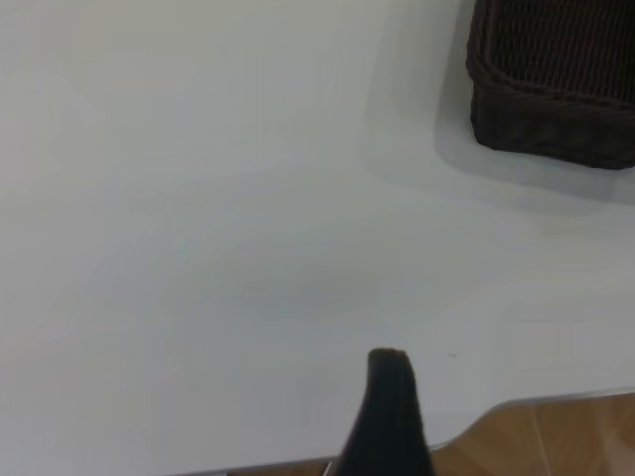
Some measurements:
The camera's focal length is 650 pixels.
Guess how far the spot at <25, 394> is from the lens. Measure in cm.
The camera is 47.4 cm from the spot at <25, 394>.
Does the black basket appear deeper in the image than the spot at <393, 419>? Yes or no?
Yes.
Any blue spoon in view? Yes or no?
No.
From this vantage point, how far off is the spot at <433, 309> in cm?
It's about 49.7 cm away.
Which one is more in the foreground, the spot at <458, 279> or the wooden floor seen at <568, 447>?
That's the spot at <458, 279>.
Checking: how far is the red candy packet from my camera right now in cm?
The camera can't see the red candy packet from here.
